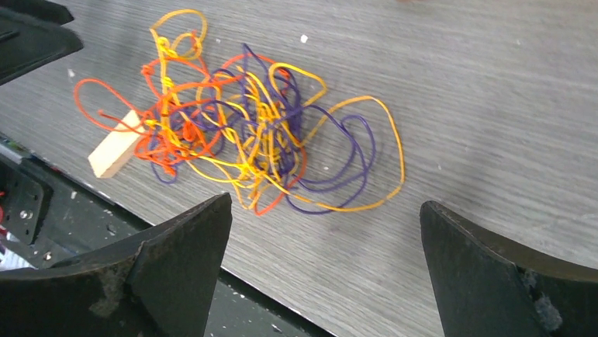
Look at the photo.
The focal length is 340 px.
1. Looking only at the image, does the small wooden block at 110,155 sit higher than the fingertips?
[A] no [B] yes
[B] yes
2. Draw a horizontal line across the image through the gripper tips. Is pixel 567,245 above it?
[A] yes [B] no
[B] no
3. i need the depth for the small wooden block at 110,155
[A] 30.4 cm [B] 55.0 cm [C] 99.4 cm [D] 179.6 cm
[A] 30.4 cm
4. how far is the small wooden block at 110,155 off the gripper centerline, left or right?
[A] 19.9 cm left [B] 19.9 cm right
[A] 19.9 cm left
